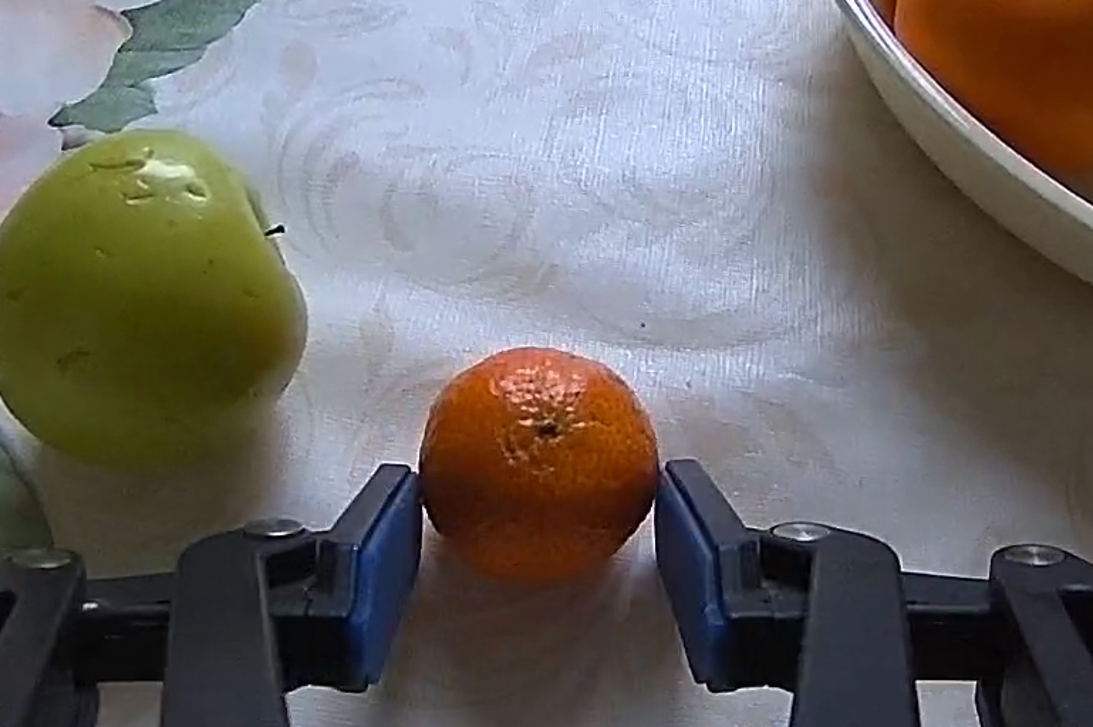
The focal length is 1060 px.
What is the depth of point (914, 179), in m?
0.21
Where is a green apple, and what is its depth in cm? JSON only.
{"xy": [138, 297], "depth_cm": 14.5}
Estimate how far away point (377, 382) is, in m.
0.18
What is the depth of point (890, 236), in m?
0.20
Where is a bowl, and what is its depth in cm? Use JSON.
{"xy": [1083, 240], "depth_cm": 16.6}
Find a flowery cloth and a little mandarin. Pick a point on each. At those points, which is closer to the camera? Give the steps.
Flowery cloth: pixel (543, 56), depth ≈ 23.4 cm
Little mandarin: pixel (539, 463), depth ≈ 13.6 cm
Comparison: 13.6 < 23.4
Closer to the camera: little mandarin
